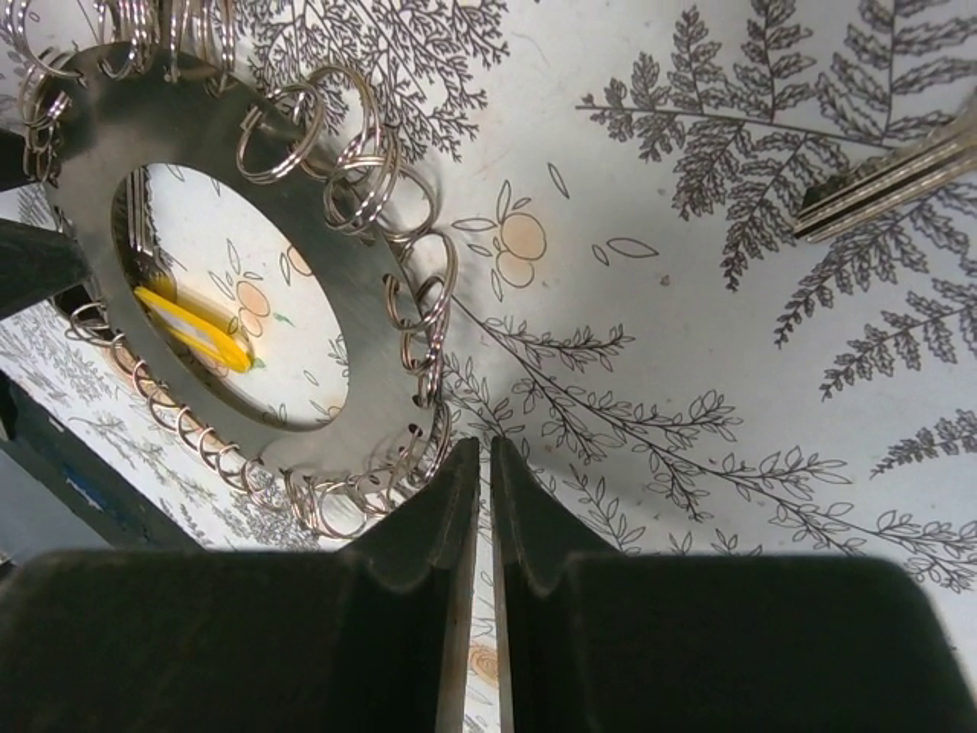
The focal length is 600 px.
> On which side, left or right, of the fingers is the yellow-tagged key seen at (185, 324)?
Left, judging by the image.
> Looking down the gripper's axis, how far ahead of the tips is the yellow-tagged key seen at (185, 324)?
About 5.6 centimeters.
